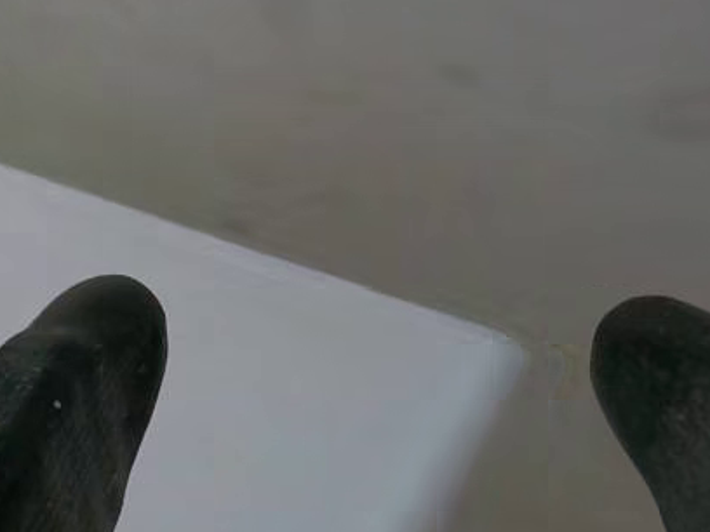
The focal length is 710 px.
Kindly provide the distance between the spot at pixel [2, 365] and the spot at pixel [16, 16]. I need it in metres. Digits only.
0.87

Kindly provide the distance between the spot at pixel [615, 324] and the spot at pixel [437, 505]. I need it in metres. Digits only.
0.18

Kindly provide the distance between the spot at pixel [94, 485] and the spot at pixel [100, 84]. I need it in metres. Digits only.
0.81

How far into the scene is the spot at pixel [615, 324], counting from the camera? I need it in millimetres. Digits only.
99

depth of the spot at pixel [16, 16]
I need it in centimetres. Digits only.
80

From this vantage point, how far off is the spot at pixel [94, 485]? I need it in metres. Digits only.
0.08

